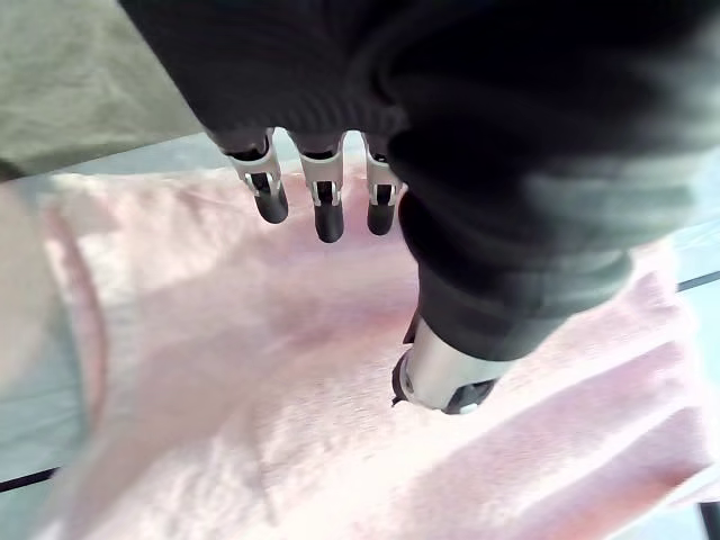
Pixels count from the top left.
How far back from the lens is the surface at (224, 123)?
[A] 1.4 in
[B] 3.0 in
B
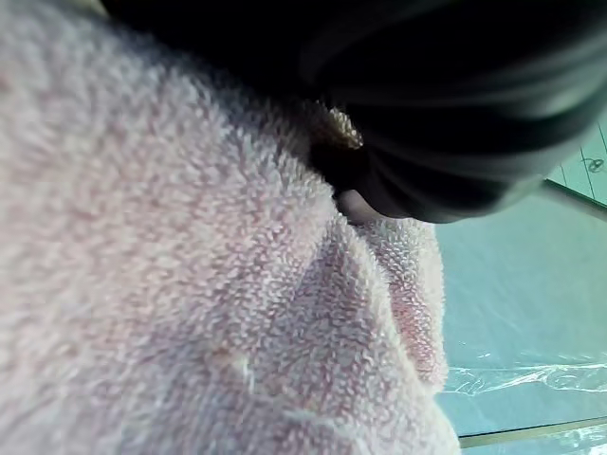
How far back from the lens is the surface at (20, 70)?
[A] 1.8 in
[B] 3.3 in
A
